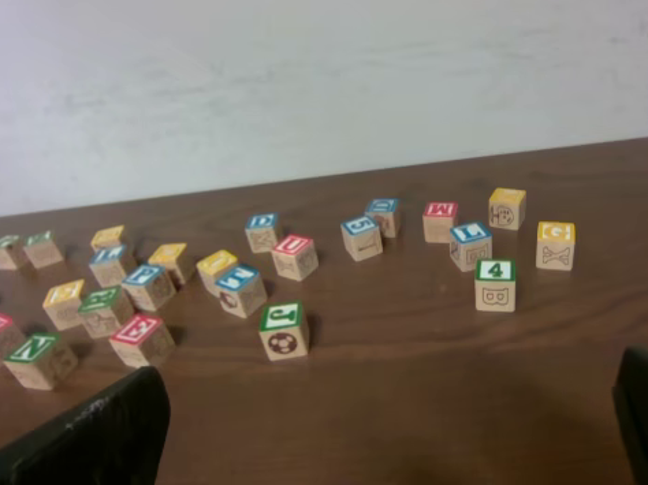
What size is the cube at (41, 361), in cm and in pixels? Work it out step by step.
True span: about 3.9 cm
Opposite edges: (26, 343), (59, 382)
Span in the image = sqrt((59 - 26)^2 + (382 - 343)^2) = 51 px
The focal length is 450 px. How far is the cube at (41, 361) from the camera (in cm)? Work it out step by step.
Depth = focal length * true span / span in the image = 450 * 3.9 / 51 = 34.4 cm
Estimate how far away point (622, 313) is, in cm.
33.1
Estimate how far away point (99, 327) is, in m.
0.380
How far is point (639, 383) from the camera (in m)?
0.086
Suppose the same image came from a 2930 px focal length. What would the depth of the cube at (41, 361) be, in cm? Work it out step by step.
Depth = focal length * true span / span in the image = 2930 * 3.9 / 51 = 224.1 cm
